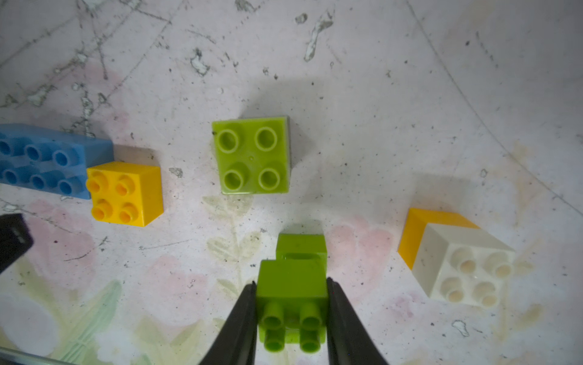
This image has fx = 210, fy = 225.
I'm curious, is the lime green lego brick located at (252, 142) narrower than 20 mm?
No
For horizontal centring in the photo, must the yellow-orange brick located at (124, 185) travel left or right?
Right
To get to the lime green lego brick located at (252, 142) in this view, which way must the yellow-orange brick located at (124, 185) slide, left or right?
Right
